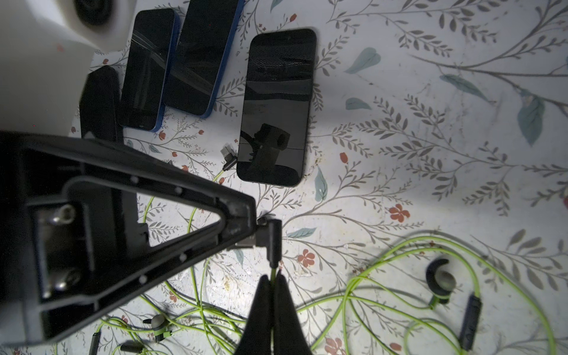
- Farther one, the surface at (230,235) or the surface at (156,47)? Answer in a sentence.
- In terms of distance to the camera, between the surface at (230,235) and the surface at (156,47) the larger belongs to the surface at (156,47).
- Depth of the surface at (282,118) from the viewer (inches)? Answer in a sentence.
- Measured from the camera, the surface at (282,118) is 8.0 in away.
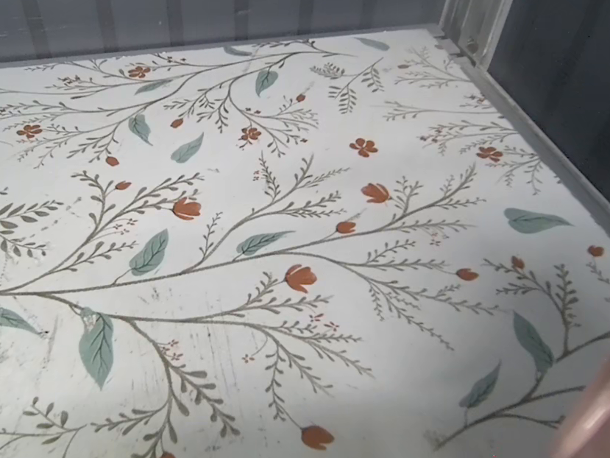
- Farther one, the surface at (106,408) or the surface at (18,37)? Answer in a sentence.
- In terms of distance to the camera, between the surface at (106,408) and the surface at (18,37) the larger belongs to the surface at (18,37).
- Depth of the surface at (498,452) from the viewer (inches)? Answer in a sentence.
- Measured from the camera, the surface at (498,452) is 7.7 in away.
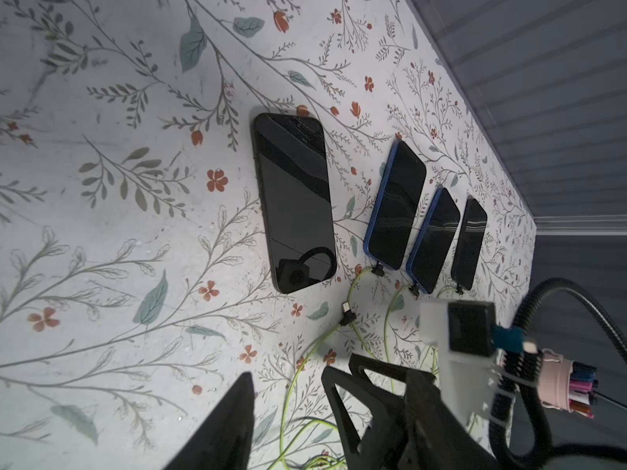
- Farther one, the surface at (270,161) or the surface at (183,259)? Answer in a sentence.
- In terms of distance to the camera, between the surface at (270,161) and the surface at (183,259) the larger belongs to the surface at (270,161).
- Depth of the surface at (317,141) from the viewer (inches)? Answer in a sentence.
- Measured from the camera, the surface at (317,141) is 10.0 in away.
